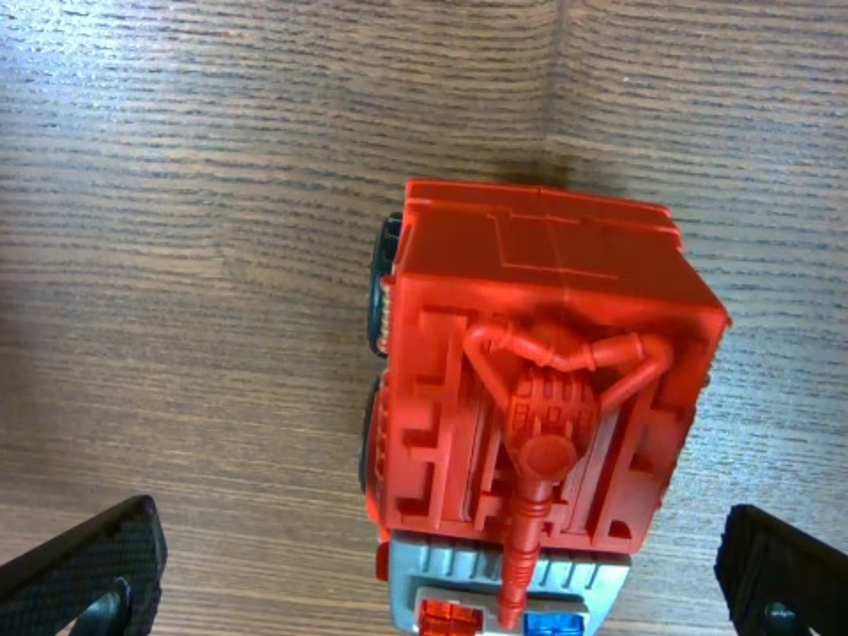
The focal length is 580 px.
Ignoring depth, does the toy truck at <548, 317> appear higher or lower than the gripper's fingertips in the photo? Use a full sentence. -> The toy truck at <548, 317> is higher in the photo.
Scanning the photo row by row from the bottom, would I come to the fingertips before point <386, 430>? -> Yes.
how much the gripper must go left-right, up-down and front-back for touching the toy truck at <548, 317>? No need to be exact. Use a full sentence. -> Along the gripper's own axes, the toy truck at <548, 317> is offset from the fingertips by 1 centimetre to the right, 4 centimetres up and 0 centimetres back.
